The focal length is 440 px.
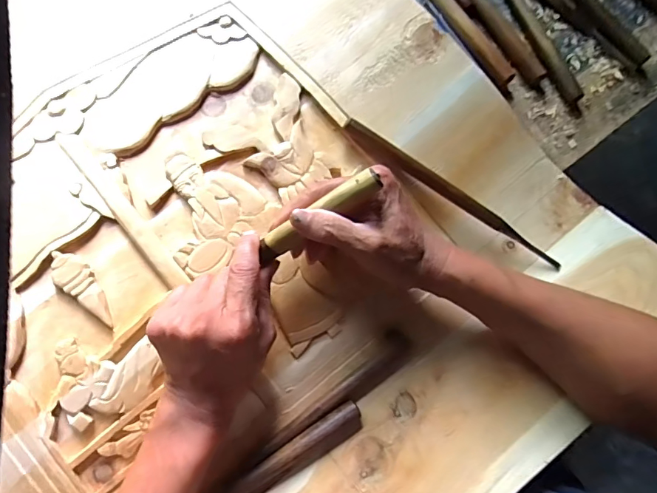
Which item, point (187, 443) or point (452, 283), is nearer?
point (187, 443)

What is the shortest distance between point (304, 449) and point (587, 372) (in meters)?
0.23

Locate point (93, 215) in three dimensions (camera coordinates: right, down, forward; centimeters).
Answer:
(-21.4, -2.8, 37.2)

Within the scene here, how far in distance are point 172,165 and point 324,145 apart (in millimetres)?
144

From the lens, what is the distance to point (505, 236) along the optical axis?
45.6cm

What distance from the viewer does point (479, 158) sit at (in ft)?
1.51

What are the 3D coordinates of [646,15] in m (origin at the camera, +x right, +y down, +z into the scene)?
(0.354, -0.262, 0.580)

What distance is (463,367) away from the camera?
42.7 cm

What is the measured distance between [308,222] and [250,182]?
113 mm

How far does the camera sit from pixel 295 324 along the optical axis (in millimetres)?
410

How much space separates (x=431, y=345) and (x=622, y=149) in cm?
98.7

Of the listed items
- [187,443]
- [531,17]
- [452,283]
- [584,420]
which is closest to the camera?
[187,443]

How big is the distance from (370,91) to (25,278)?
0.36 meters

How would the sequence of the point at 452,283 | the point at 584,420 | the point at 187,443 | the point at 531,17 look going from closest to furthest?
the point at 187,443, the point at 452,283, the point at 584,420, the point at 531,17

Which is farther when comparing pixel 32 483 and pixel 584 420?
pixel 584 420

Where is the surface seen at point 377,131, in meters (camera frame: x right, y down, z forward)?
(0.041, -0.106, 0.427)

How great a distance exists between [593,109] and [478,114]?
16.5cm

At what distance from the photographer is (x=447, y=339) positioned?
1.415 ft

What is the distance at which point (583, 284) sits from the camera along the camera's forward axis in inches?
18.37

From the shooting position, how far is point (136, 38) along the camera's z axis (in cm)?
41.8

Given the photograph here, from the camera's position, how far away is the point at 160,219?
15.29 inches

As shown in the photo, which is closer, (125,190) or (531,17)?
(125,190)

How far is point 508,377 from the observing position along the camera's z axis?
427 mm
